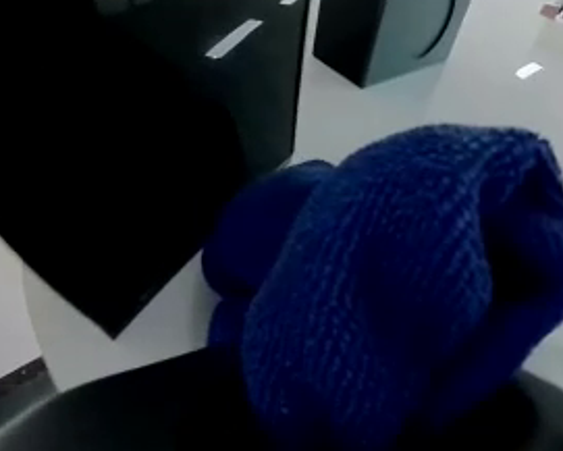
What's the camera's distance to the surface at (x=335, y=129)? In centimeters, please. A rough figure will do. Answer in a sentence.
From where the picture was taken, the surface at (x=335, y=129) is about 21 centimeters away.

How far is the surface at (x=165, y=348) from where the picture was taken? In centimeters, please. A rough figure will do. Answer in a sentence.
Measured from the camera, the surface at (x=165, y=348) is 13 centimeters away.

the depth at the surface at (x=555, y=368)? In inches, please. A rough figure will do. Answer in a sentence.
In camera coordinates, the surface at (x=555, y=368) has a depth of 4 inches.

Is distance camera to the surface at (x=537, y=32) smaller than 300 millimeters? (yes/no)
No.

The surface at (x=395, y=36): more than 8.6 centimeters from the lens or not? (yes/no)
Yes.

